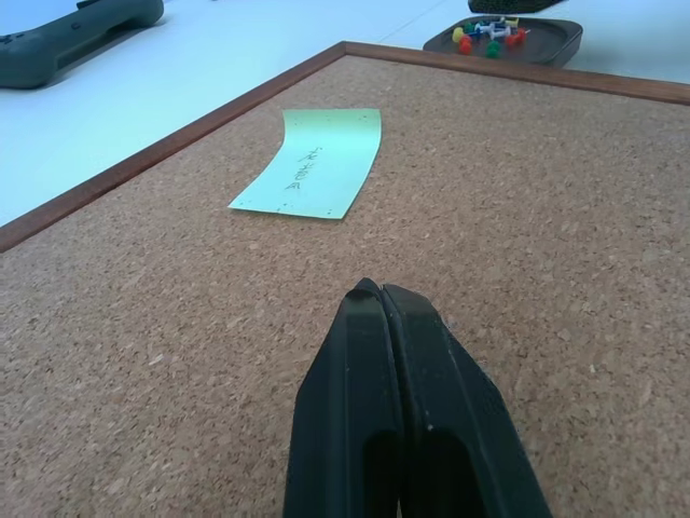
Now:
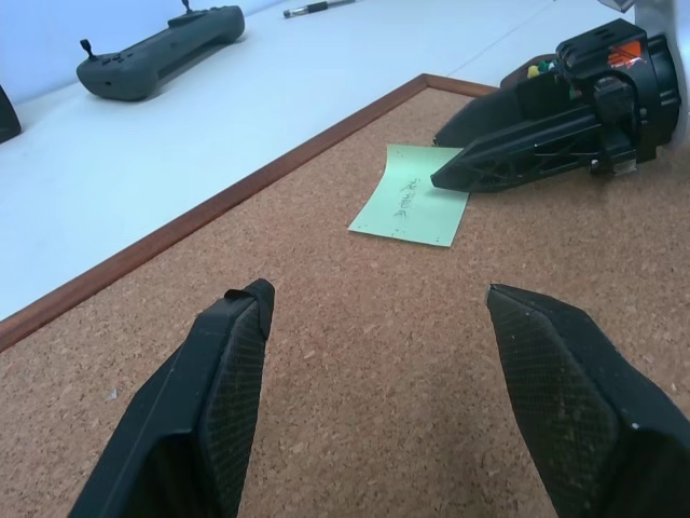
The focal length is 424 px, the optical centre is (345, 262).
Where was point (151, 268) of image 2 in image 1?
out of view
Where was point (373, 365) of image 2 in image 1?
[231, 368]
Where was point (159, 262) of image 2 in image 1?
[3, 261]
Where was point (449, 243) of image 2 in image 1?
[342, 215]
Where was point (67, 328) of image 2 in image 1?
out of view
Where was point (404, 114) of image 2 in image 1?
[316, 83]
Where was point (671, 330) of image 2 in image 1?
[591, 300]
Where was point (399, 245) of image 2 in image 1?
[286, 222]
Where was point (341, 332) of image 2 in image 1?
[199, 330]
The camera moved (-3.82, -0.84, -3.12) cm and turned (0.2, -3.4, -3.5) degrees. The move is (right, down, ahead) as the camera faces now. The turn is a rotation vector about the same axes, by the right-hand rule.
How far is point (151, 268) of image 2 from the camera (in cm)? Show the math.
Match in image 1: out of view, so can't triangulate
Depth by eye: about 21.3 cm
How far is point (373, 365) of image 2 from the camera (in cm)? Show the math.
Match in image 1: (231, 368)
Lens distortion: small
Corrected for the turn = (231, 368) rotated by (-0.2, 3.4, 3.5) degrees = (251, 362)
Shift in x = 251 - 373 = -122 px
Pixels from centre = 251 - 345 = -94 px
Depth = (focal length * move right - pixels from centre * move ahead) / shift = (424 * (-3.82) - (-94) * (-3.12)) / (-122) = (-1619.68 - 293.28) / (-122) = -1912.96 / (-122) = 15.7 cm
